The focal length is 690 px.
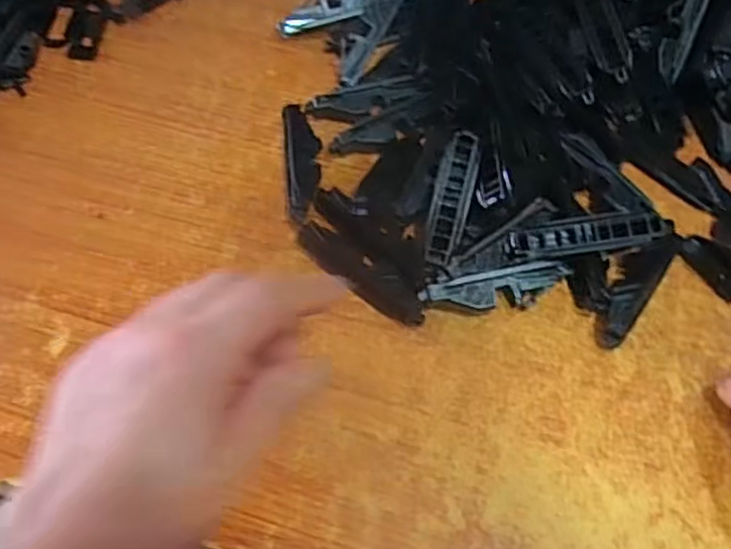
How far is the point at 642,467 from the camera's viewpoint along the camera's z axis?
1.055ft

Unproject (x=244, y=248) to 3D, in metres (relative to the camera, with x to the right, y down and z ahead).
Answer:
(-0.067, -0.014, 0.377)

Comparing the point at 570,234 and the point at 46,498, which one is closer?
the point at 46,498

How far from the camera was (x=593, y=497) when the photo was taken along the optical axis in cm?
31.3

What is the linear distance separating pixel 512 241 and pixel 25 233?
26.5cm

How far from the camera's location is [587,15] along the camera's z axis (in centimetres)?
43.0

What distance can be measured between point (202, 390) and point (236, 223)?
0.16m

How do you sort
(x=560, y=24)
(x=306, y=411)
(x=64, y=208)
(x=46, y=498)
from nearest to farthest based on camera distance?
1. (x=46, y=498)
2. (x=306, y=411)
3. (x=64, y=208)
4. (x=560, y=24)

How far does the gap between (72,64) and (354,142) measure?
0.20m

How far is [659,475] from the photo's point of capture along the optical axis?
0.32 m

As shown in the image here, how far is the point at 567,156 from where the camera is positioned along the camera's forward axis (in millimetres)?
389

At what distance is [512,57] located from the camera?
16.44 inches

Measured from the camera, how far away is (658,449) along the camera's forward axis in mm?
326

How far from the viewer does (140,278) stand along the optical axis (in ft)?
1.20

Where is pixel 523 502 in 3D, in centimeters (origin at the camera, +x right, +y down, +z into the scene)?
(7.2, 10.3, 31.2)

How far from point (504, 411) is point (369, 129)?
0.18 m

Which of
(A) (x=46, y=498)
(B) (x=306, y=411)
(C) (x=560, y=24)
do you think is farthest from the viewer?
(C) (x=560, y=24)

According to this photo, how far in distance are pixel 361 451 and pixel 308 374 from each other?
0.07m

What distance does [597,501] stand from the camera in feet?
1.02

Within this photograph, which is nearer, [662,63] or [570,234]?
[570,234]

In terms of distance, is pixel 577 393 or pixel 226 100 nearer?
pixel 577 393

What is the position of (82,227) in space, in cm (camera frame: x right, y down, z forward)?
(-15.7, -2.6, 38.0)

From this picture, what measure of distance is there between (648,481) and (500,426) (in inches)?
2.81
